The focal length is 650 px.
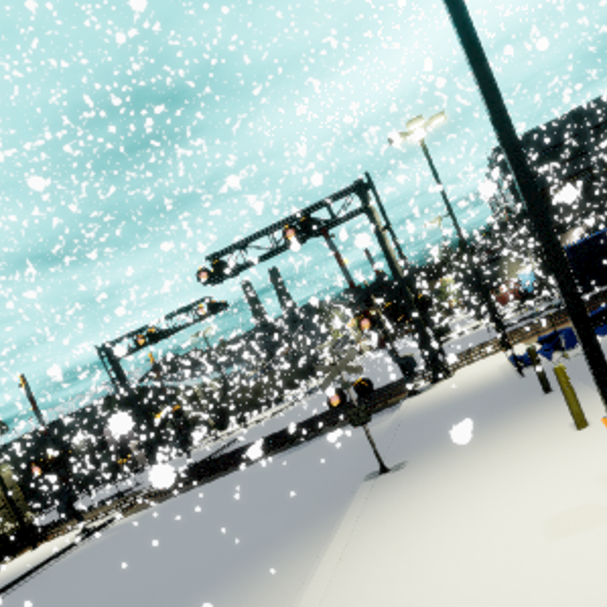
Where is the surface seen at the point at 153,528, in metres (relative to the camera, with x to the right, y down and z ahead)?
(-5.38, 8.26, 23.05)

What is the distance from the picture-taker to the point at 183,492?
1186 inches

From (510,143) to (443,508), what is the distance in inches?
216

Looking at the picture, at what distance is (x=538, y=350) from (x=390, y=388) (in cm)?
1081

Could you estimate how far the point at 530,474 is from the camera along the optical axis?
9369 millimetres

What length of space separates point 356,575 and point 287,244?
20.6 meters

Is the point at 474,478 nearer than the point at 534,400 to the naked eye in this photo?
Yes

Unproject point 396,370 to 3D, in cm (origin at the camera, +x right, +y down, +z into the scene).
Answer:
(714, 531, 4824)

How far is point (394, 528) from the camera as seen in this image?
9669 mm

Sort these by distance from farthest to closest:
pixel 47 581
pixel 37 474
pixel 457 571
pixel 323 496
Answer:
pixel 37 474 > pixel 47 581 > pixel 323 496 > pixel 457 571

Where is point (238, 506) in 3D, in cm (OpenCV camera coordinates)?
(-199, 642, 1976)

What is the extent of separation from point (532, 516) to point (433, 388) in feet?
58.1

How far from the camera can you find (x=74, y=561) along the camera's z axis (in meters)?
23.7

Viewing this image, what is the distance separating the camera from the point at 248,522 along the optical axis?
16.6 meters

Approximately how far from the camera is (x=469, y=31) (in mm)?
7180

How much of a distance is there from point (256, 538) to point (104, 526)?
1823cm

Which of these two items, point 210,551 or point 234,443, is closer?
point 210,551

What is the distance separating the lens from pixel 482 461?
11300 millimetres

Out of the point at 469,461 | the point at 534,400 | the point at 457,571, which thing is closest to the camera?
the point at 457,571

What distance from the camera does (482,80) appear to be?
715 cm

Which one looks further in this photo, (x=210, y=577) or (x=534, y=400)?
(x=534, y=400)

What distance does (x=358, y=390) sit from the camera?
14026 millimetres

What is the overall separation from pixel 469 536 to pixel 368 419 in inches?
244
